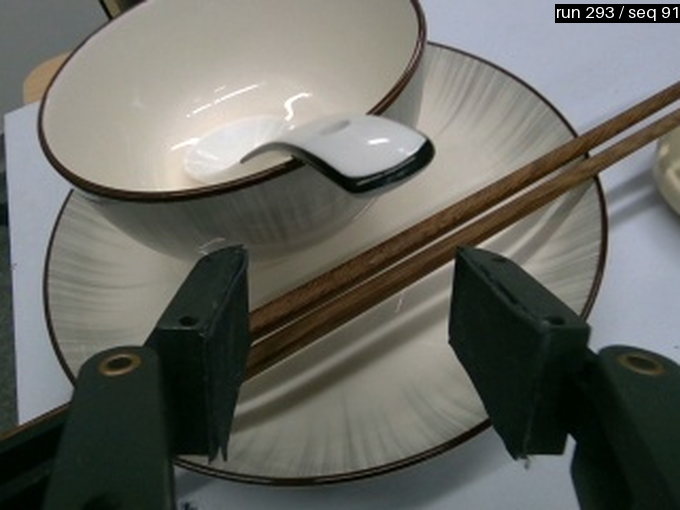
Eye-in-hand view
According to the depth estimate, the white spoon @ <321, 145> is 8.4 centimeters from the camera.
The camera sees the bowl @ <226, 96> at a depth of 17.8 centimeters.
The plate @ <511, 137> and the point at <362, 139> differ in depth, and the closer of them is the point at <362, 139>.
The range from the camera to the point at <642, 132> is 15.6 centimeters.
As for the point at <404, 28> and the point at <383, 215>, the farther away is the point at <383, 215>.
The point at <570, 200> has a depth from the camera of 14.9 centimeters.
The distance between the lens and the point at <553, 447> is 7.1 centimeters.
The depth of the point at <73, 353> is 13.1 centimeters.
